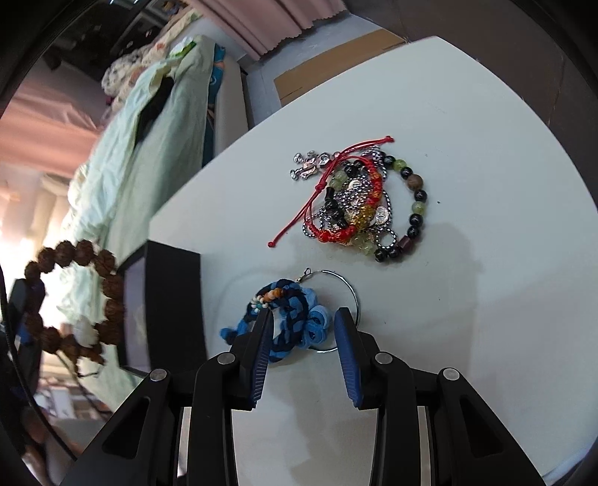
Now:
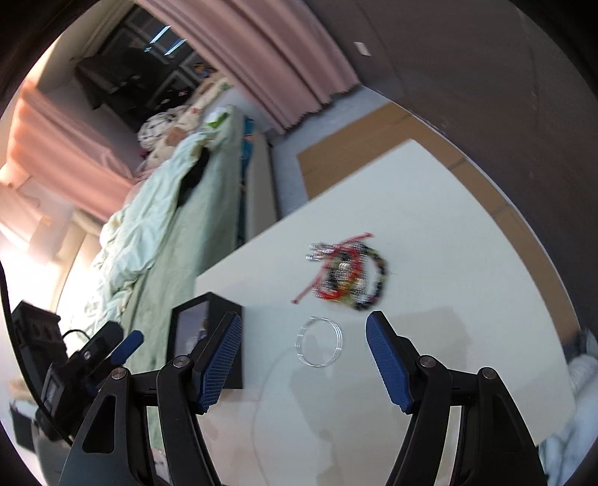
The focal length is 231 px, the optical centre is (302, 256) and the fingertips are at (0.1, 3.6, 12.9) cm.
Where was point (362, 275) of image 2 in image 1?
[384, 201]
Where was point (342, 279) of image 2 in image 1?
[350, 206]
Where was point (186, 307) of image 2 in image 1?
[130, 262]
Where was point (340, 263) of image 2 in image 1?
[346, 180]
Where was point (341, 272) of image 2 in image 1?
[349, 194]
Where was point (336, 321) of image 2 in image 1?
[346, 277]
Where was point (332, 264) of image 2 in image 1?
[332, 183]
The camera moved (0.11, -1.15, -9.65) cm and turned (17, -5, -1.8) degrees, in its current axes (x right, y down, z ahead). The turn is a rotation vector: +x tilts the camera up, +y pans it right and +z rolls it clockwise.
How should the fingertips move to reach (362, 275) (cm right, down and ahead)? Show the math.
In image 1: (384, 201)
Lens distortion: small
Without the rotation = (384, 201) rotated by (-17, 5, 1.8) degrees = (406, 273)
Parallax in x = 406 − 362 = 44 px
Pixels from centre = 406 − 302 = 104 px
Depth = (focal length × move right − pixels from centre × move ahead) ÷ parallax = (231 × 0.11 − 104 × (-9.65)) ÷ 44 = (25.41 − (-1003.6)) ÷ 44 = 1029.01 ÷ 44 = 23.4 cm
Right of the camera ≈ 6.3 cm
Down from the camera ≈ 1.9 cm
Offset = (right, down, depth) − fingertips = (6.3, 1.9, 23.4) − (0.1, 3.6, 12.9) = (6.2, -1.7, 10.5) cm
Would the fingertips close on that exact spot? no
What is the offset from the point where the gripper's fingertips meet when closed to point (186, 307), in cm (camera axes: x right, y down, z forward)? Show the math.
In image 1: (130, 262)
Lens distortion: too large to triangulate
Depth by eye ≈ 30.1 cm
Right of the camera ≈ -16.9 cm
Down from the camera ≈ 7.4 cm
Offset = (right, down, depth) − fingertips = (-16.9, 7.4, 30.1) − (0.1, 3.6, 12.9) = (-17.0, 3.8, 17.2) cm
Would the fingertips close on that exact spot? no
